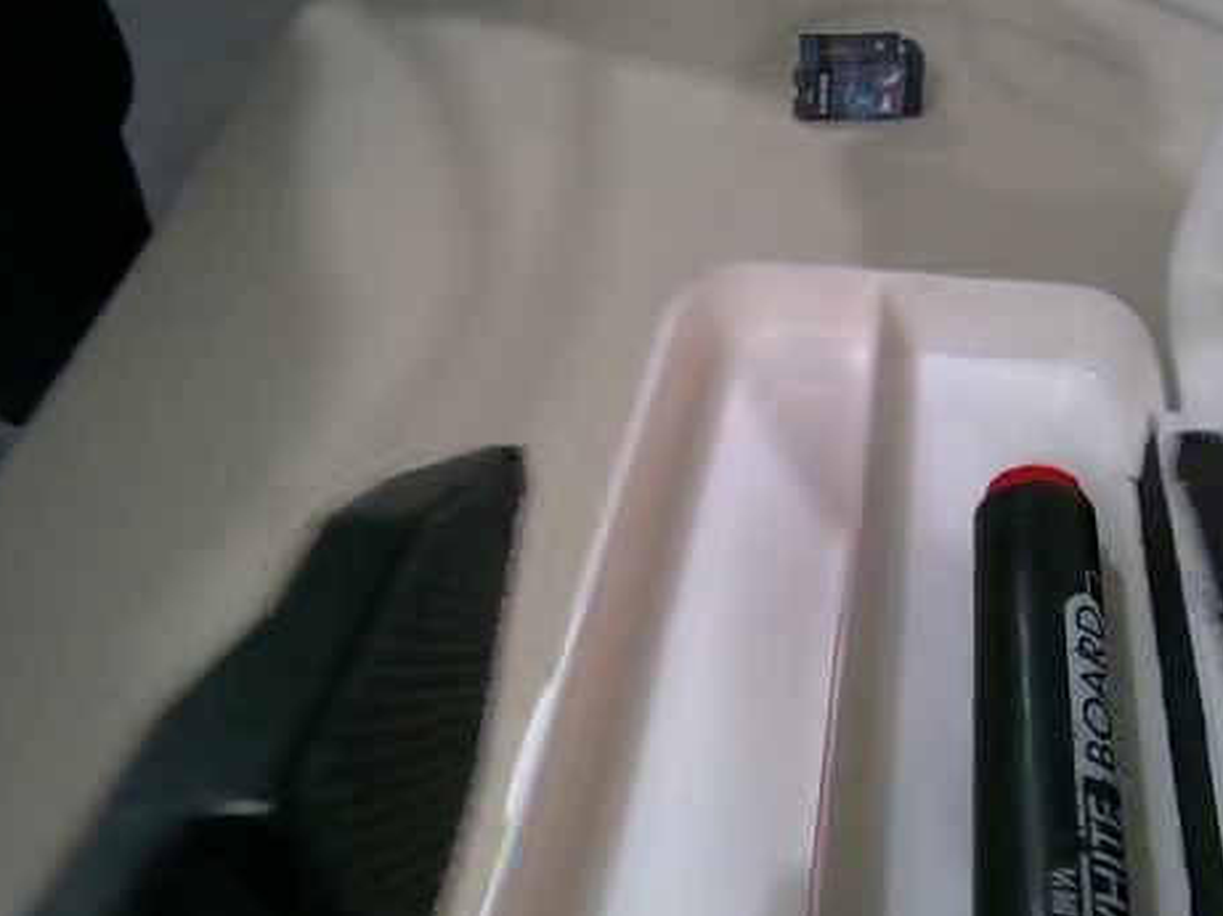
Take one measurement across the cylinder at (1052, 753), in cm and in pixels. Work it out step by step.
True size ~ 1.8 cm
Edge pixels: (974, 757), (1120, 750)
Apparent size = sqrt((1120 - 974)**2 + (757 - 750)**2) = 146 px
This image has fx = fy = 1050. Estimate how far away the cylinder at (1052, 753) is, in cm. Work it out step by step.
Depth = focal length * true size / apparent size = 1050 * 1.8 / 146 = 12.9 cm
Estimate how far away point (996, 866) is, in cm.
12.1
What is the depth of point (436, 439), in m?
0.177
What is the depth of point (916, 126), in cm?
23.5
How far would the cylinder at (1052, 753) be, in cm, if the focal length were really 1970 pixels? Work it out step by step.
Depth = focal length * true size / apparent size = 1970 * 1.8 / 146 = 24.3 cm
